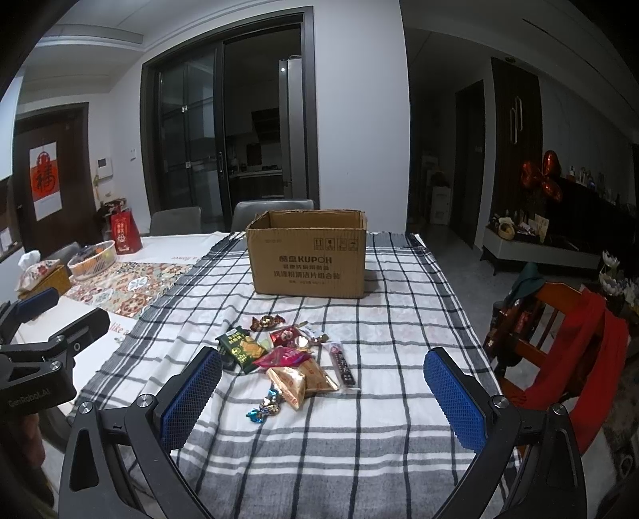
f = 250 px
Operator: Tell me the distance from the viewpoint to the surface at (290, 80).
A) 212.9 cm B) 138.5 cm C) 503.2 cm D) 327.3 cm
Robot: B)
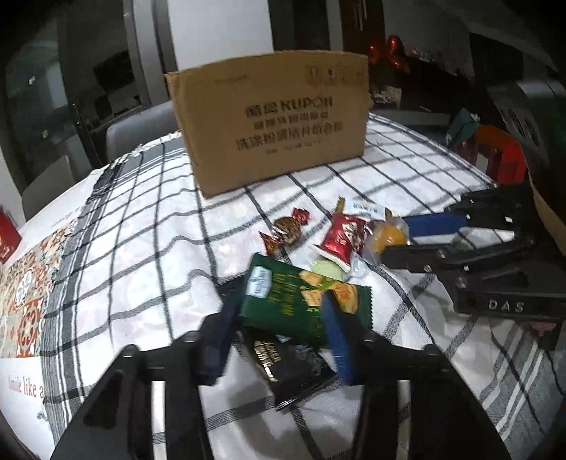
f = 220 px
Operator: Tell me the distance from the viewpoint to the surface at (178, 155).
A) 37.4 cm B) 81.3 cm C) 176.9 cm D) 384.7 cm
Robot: A)
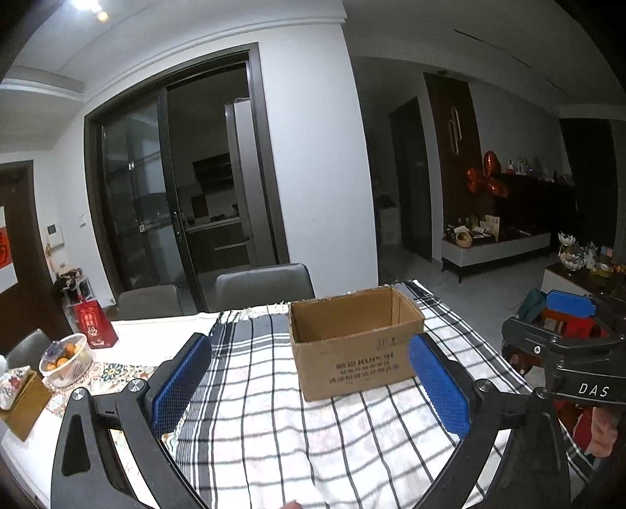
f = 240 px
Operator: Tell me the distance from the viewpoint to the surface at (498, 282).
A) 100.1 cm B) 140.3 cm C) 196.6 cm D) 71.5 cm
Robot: C)
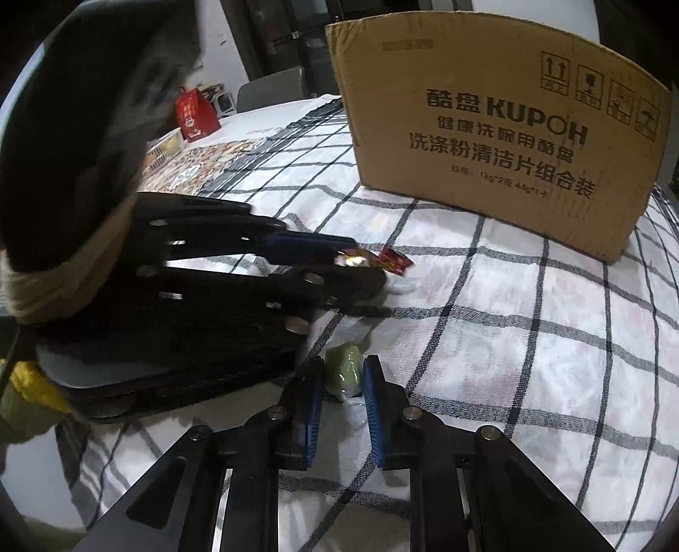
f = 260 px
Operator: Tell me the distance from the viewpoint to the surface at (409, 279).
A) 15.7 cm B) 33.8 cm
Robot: A)
